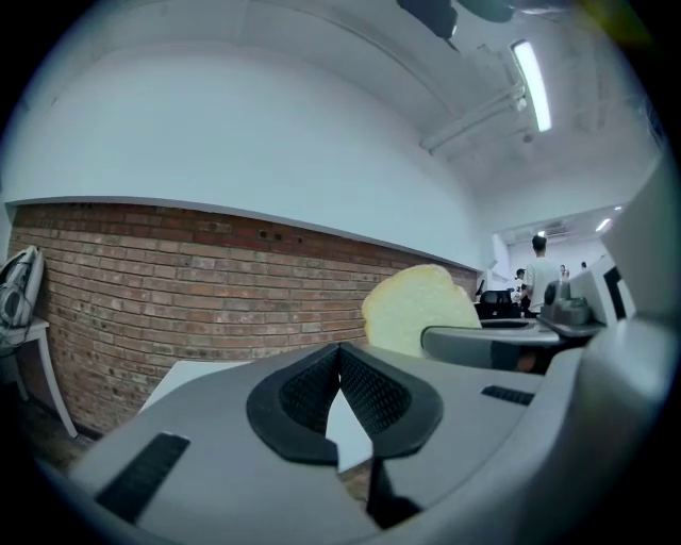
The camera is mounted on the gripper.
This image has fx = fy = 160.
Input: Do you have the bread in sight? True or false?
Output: true
